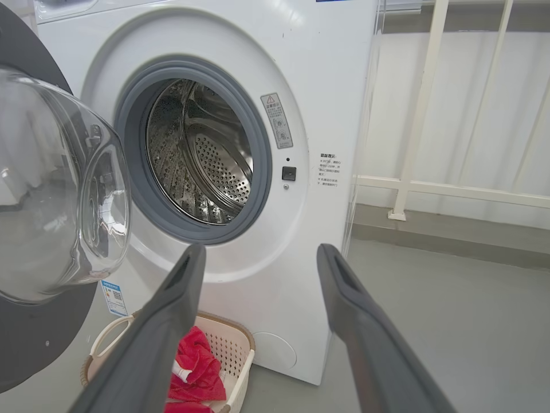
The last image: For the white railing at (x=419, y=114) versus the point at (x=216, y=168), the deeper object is the white railing at (x=419, y=114).
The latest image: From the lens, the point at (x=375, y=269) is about 41.5 inches away.
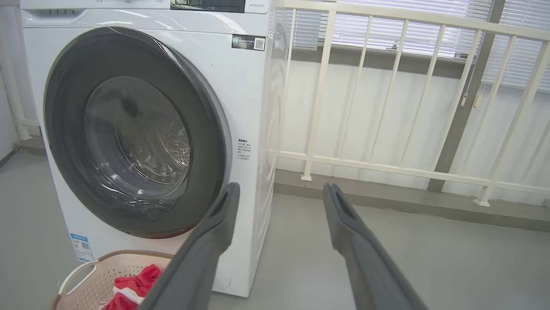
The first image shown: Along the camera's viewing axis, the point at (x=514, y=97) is 45.7 inches out.
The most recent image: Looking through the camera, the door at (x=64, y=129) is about 20.0 inches away.
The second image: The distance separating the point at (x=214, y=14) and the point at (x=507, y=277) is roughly 54.7 inches.
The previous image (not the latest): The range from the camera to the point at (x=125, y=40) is 18.6 inches.
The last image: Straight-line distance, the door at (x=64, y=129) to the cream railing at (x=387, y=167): 60.3 inches.
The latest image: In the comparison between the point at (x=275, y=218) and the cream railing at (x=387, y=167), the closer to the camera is the point at (x=275, y=218).
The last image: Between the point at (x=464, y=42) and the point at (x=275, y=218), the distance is 57.7 inches.
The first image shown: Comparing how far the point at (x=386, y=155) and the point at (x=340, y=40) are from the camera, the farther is the point at (x=386, y=155).
